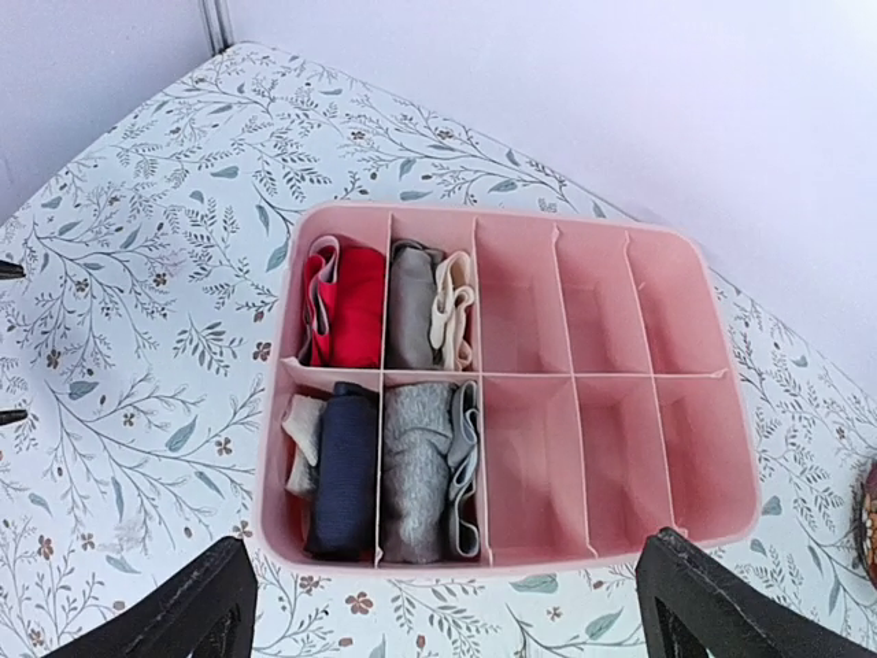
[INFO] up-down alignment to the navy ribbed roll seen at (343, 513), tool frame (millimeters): down: 110
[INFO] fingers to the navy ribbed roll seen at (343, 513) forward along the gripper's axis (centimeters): 11
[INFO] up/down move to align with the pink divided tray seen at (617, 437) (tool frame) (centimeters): down: 13
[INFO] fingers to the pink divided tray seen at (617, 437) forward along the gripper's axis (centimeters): 20
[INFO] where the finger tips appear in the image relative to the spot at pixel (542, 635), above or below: above
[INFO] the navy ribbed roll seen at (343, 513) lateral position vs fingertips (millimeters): left: 55
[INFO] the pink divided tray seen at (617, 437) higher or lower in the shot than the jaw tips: higher
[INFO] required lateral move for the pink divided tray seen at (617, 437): right
